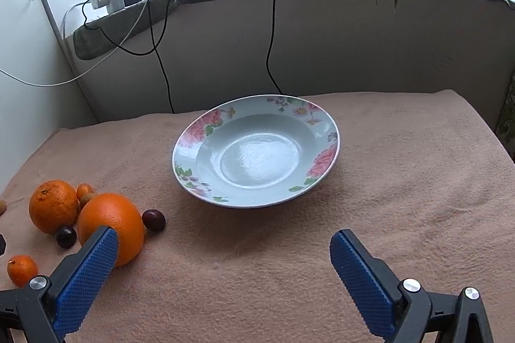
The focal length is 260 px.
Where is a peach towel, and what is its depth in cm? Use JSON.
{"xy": [262, 310], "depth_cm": 16.1}
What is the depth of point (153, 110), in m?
0.598
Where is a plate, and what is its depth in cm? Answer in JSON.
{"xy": [326, 150], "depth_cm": 23.7}
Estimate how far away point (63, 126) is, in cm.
55.1
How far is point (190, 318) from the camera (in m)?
0.167
